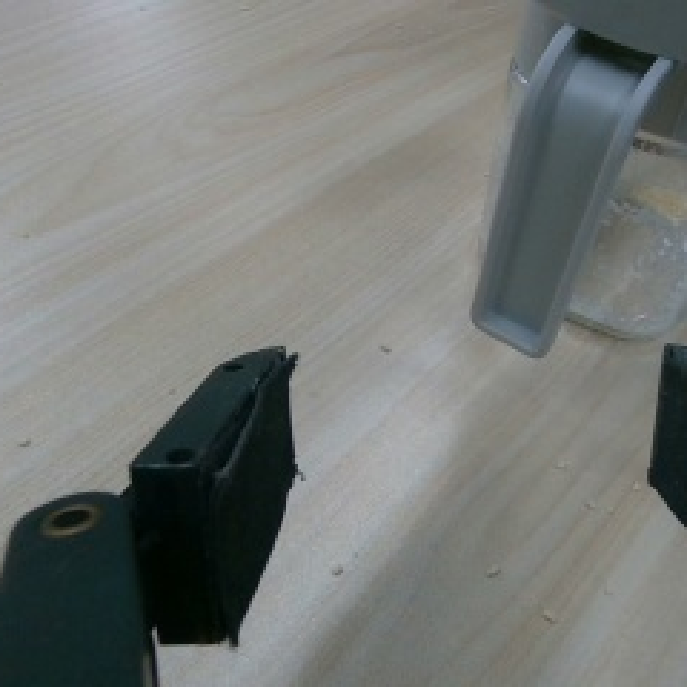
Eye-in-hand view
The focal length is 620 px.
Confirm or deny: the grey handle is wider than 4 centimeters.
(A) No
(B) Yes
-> A
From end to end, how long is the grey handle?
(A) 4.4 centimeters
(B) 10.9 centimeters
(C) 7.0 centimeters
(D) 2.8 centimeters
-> C
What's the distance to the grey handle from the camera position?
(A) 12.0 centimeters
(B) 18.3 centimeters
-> A
